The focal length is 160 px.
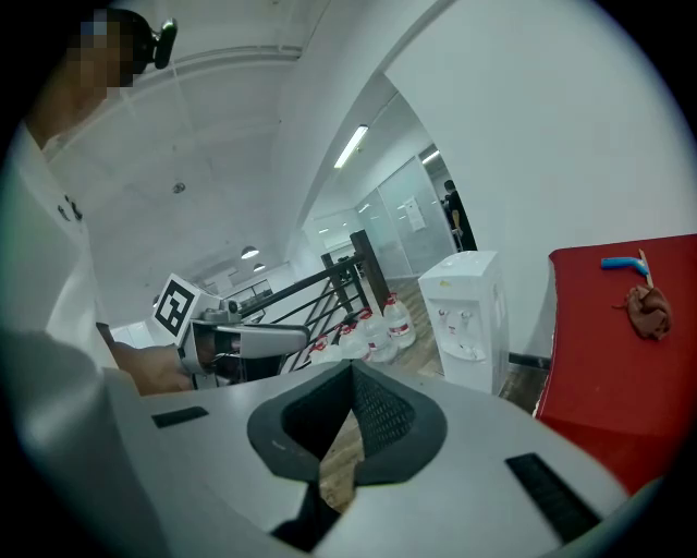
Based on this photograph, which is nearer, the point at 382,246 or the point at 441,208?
the point at 441,208

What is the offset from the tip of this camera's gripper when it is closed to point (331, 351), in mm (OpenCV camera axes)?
(-147, 527, 1160)

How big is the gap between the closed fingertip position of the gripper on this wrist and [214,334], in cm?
15.5

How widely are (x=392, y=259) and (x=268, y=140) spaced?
3827 mm

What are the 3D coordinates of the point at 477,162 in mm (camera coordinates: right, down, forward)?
(636, -587, 599)

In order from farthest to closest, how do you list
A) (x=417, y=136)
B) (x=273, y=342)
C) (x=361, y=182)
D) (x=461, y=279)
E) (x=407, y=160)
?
(x=361, y=182) > (x=407, y=160) > (x=417, y=136) > (x=461, y=279) > (x=273, y=342)

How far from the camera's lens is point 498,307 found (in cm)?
55.9

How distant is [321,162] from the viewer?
5.333ft

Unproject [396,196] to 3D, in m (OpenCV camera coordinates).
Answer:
(1.009, -1.815, 3.298)

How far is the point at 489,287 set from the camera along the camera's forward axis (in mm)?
504

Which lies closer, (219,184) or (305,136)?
(305,136)

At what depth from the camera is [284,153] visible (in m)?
2.21

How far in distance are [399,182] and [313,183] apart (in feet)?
6.59

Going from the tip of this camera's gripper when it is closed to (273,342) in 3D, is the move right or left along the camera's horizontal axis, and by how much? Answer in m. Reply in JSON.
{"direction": "left", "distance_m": 0.079}

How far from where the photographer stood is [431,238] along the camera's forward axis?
3092mm

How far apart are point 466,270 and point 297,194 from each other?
2.71 metres

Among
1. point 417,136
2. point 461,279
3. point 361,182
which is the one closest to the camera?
point 461,279

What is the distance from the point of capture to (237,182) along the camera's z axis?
2.86 m

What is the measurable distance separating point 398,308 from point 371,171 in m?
3.38

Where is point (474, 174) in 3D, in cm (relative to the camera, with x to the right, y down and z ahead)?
(63.5, -54.0, 64.3)

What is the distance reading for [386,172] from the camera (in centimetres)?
317.6

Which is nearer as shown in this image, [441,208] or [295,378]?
[295,378]

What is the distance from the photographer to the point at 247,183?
3049 mm

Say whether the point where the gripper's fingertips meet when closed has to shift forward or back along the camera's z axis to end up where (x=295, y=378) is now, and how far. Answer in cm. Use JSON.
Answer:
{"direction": "back", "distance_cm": 3.2}

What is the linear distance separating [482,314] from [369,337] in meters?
1.09

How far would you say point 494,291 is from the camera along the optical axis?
537 millimetres

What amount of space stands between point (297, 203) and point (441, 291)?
2.74m
